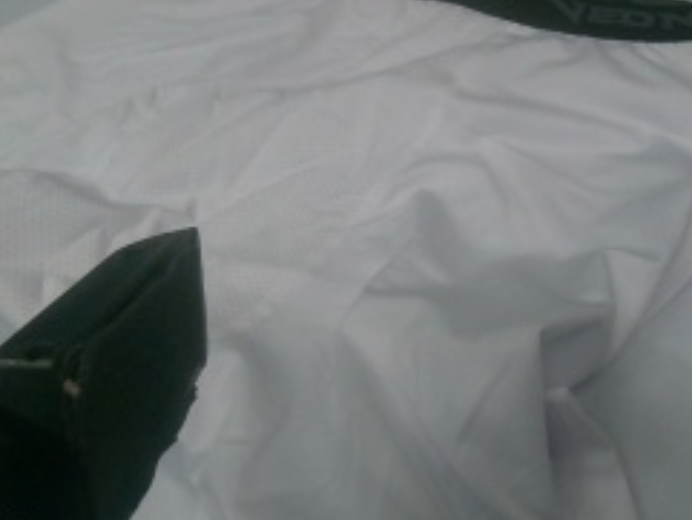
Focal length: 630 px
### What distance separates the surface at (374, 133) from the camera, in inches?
10.1 inches

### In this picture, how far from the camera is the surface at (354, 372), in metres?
0.192 metres

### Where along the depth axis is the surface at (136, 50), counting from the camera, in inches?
12.7 inches

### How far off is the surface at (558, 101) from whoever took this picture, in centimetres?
25.2 centimetres

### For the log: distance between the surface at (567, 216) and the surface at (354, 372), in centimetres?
9.3 centimetres

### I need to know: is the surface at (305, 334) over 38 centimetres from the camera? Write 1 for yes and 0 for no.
0

